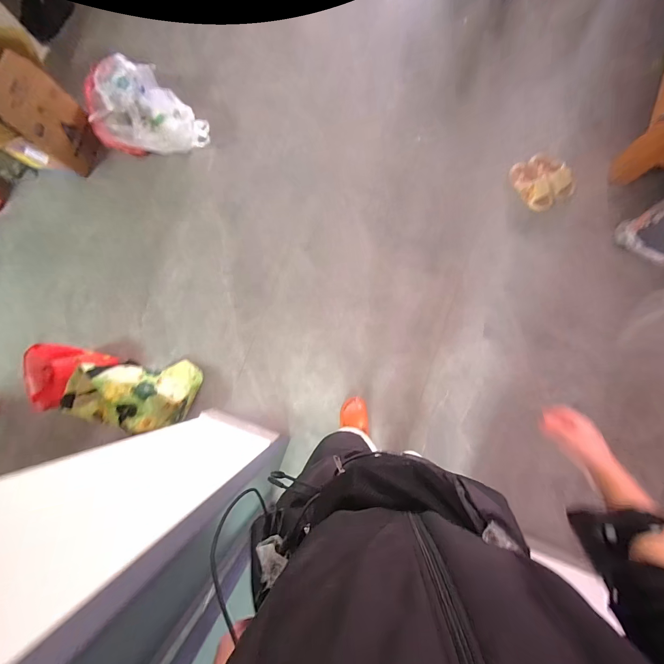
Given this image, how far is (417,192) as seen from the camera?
131.2 cm

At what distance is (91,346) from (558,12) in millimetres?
2543

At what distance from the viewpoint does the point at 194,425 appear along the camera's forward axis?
1.140 metres

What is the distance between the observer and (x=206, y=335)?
4.334ft

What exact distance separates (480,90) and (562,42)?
41.7 cm

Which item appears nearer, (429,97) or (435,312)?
(435,312)

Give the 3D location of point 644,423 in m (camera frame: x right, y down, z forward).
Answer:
(1.188, 0.349, 1.166)

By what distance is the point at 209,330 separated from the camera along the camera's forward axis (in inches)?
52.05

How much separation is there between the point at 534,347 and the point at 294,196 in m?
1.179

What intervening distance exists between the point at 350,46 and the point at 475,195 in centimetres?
92.4

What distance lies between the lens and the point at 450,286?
4.164ft

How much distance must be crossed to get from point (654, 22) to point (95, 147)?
2500 mm

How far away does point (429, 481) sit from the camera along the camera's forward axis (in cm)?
39.5

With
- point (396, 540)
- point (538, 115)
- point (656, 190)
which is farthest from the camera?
point (538, 115)

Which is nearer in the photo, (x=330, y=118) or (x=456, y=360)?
(x=456, y=360)

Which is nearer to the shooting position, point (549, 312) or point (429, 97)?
point (549, 312)

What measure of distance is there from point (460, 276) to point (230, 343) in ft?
3.303

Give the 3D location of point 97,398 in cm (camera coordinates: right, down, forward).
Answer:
(-81.7, 23.2, 106.8)

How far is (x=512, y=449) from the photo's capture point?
3.933 ft

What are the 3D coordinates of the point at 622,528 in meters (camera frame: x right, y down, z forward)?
(0.334, 0.226, 0.354)

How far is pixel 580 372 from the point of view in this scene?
4.013ft

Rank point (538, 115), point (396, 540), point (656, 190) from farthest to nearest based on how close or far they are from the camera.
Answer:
point (538, 115), point (656, 190), point (396, 540)

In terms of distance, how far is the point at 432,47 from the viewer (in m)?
1.443
